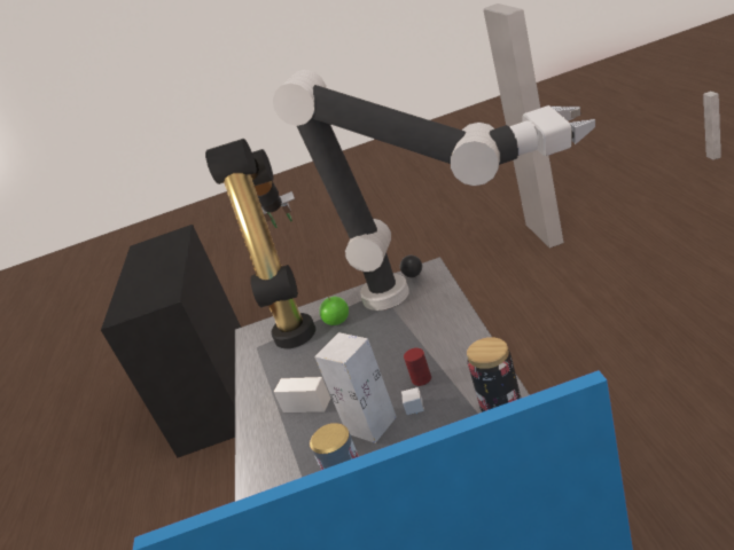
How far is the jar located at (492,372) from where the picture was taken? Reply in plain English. Roughly 1.11 m.
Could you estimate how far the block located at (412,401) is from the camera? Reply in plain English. It's roughly 1.22 m from the lens.
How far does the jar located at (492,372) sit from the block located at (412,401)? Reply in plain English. 0.19 m
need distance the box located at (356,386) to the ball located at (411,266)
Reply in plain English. About 0.55 m apart.
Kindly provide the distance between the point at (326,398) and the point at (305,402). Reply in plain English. Looks like 0.04 m.
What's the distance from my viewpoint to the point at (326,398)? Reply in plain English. It's about 1.33 m away.
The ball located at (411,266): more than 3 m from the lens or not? no
